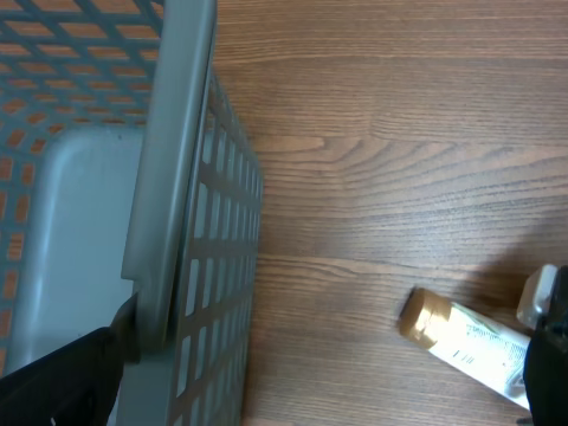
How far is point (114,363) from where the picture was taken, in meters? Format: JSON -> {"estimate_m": 0.094}
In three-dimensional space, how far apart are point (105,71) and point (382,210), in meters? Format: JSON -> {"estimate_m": 0.260}
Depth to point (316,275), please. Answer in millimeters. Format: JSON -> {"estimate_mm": 377}
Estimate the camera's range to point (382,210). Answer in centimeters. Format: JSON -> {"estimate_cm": 37.2}
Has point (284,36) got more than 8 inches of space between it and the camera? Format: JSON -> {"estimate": true}
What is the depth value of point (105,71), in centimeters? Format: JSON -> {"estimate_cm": 28.7}
